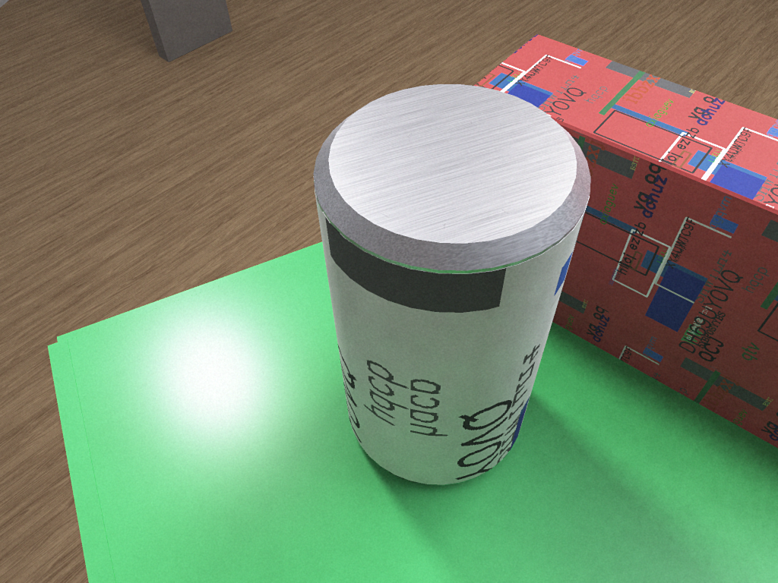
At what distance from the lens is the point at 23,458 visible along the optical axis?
1.607m

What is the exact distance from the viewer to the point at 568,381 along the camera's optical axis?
0.250m

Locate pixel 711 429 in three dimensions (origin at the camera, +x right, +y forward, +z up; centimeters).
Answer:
(12.0, 23.6, -5.1)

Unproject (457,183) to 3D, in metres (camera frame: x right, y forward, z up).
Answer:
(0.016, 0.143, 0.024)

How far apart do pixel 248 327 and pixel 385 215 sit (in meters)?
0.149

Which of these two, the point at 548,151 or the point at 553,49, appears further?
the point at 553,49

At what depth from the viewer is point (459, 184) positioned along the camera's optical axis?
0.469 feet

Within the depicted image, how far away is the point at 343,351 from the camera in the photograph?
188 millimetres

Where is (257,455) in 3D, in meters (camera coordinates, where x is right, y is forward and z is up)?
(-0.048, 0.234, -0.060)

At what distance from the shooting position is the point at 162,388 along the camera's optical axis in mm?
252

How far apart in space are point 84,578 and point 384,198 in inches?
62.80

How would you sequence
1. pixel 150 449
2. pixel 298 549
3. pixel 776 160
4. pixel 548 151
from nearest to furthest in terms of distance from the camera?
pixel 548 151 < pixel 776 160 < pixel 298 549 < pixel 150 449

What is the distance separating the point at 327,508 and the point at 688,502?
0.125 m

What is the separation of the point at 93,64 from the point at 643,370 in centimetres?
304.9

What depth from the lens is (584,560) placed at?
0.208 m

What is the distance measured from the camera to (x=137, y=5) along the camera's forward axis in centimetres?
308.9

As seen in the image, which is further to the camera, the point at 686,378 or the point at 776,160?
the point at 686,378

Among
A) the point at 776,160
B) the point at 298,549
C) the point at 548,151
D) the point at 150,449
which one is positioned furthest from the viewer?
the point at 150,449

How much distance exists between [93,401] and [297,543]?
101 millimetres

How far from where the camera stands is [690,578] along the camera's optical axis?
20.3 centimetres

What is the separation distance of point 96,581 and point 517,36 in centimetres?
297.1

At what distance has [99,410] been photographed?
0.810 ft
